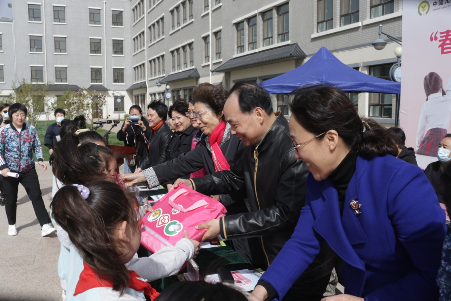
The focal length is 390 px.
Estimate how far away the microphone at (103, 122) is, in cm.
636.7
